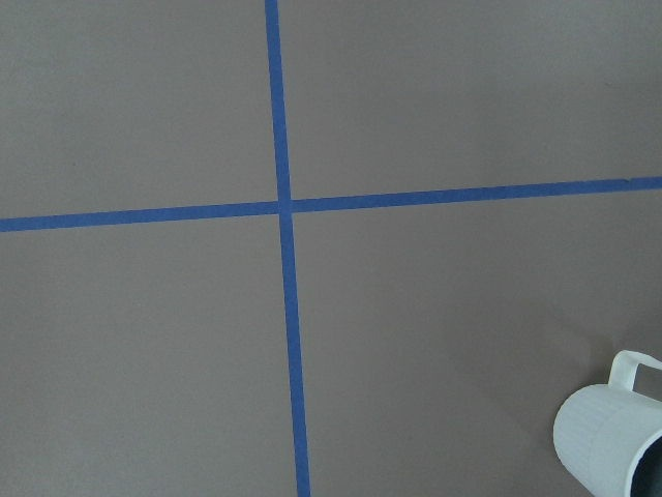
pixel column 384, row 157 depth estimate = 37.1 centimeters
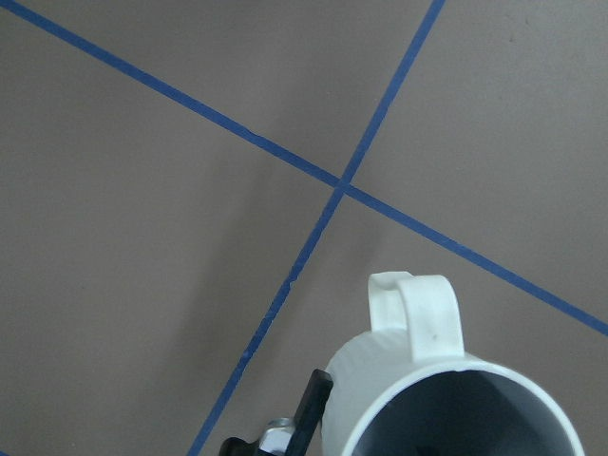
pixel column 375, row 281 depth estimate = 23.9 centimeters
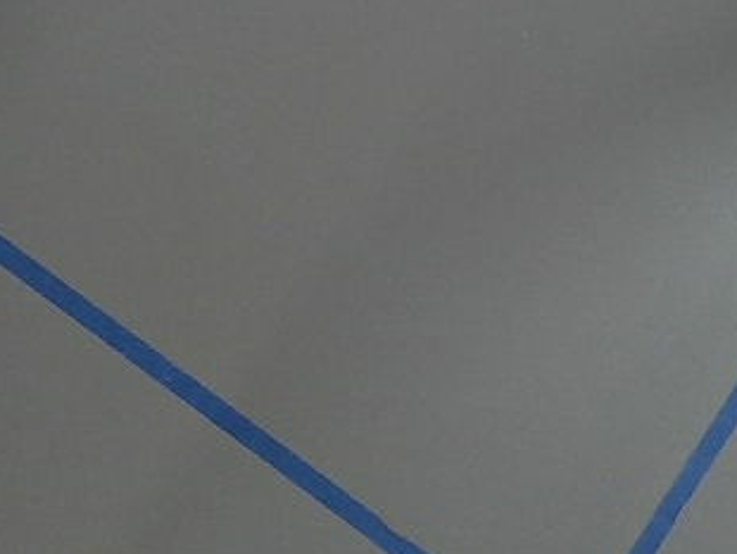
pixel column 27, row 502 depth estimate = 46.6 centimeters
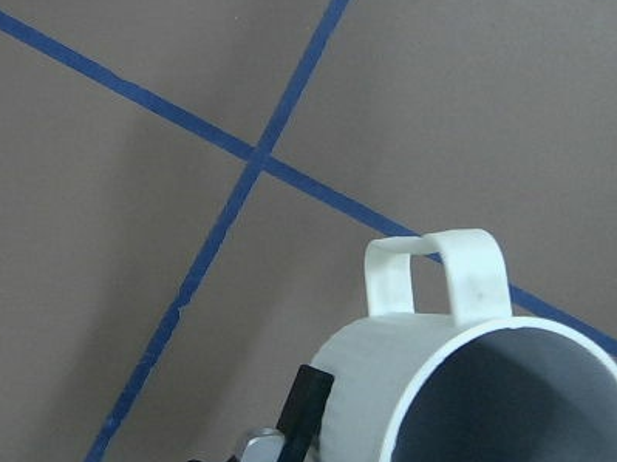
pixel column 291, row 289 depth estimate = 44.1 centimeters
